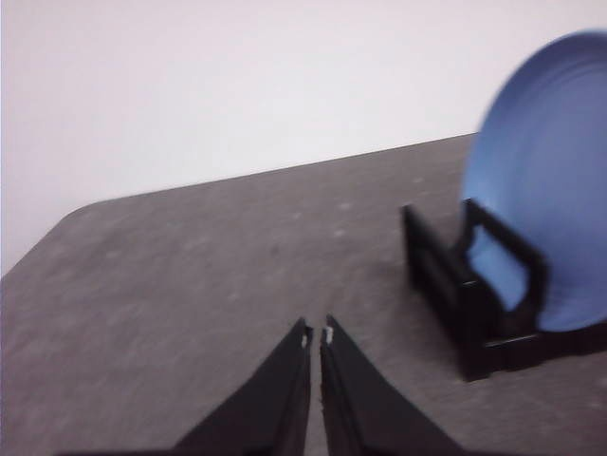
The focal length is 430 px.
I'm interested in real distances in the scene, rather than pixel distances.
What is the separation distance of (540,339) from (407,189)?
0.326 meters

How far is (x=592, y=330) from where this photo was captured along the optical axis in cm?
28.4

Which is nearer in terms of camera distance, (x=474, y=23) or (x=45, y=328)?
(x=45, y=328)

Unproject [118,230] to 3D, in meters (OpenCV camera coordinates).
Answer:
(-0.291, 0.005, 0.638)

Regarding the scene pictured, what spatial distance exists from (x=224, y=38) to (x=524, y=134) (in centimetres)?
48.0

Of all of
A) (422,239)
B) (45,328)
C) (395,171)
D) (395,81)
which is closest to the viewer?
(422,239)

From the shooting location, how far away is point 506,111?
36.0cm

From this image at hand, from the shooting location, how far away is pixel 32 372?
0.380m

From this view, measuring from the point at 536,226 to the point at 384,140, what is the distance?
42.7 centimetres

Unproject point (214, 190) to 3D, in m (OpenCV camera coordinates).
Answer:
(-0.167, -0.061, 0.715)

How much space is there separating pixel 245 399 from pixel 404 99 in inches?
27.20

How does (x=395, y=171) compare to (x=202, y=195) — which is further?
(x=202, y=195)

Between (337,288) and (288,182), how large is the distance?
0.311 m

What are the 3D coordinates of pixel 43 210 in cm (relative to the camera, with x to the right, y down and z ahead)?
(-47.6, -2.9, 75.8)

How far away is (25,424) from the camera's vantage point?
0.328 m

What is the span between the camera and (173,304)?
1.434ft

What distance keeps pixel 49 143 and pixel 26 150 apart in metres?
0.042

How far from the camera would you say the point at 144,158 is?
728mm

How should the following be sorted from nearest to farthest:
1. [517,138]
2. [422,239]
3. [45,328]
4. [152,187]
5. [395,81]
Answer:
[422,239] < [517,138] < [45,328] < [395,81] < [152,187]

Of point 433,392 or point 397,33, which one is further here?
point 397,33

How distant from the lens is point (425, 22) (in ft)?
2.166

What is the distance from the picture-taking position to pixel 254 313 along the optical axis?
39.9 centimetres

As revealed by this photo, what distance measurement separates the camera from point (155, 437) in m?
0.295
